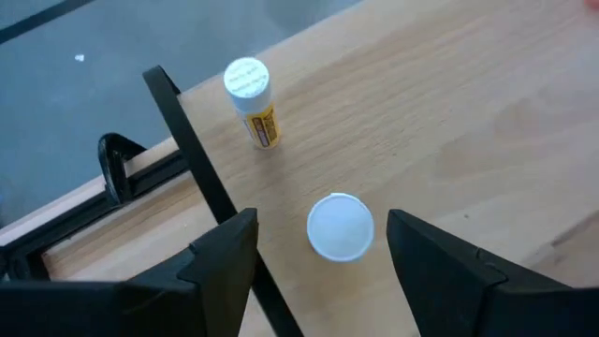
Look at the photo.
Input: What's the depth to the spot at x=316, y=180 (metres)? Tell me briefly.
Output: Roughly 0.185 m from the viewpoint.
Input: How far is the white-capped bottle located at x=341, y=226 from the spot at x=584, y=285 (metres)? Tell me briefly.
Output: Roughly 0.347 m in a straight line.
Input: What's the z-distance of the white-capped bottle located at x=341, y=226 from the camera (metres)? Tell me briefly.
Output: 0.118 m from the camera.
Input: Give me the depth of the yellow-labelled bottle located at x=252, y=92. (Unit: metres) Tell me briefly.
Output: The yellow-labelled bottle located at x=252, y=92 sits about 0.120 m away.
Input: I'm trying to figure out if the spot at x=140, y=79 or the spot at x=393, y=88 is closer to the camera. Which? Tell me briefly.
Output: Closer: the spot at x=393, y=88
